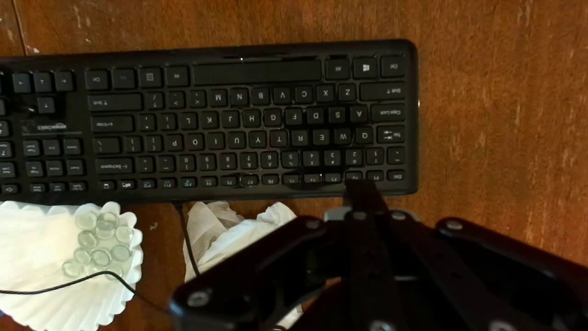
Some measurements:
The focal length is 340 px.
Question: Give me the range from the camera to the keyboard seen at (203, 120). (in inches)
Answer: 11.7 in

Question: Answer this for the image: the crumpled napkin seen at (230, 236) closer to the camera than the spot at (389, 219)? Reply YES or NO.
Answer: NO

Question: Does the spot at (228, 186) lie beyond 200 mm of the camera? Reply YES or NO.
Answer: YES

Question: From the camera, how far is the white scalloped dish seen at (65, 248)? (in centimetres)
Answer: 31.2 cm

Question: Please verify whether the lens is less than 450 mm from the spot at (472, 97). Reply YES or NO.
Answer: YES

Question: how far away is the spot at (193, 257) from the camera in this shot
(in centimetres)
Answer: 33.0 cm

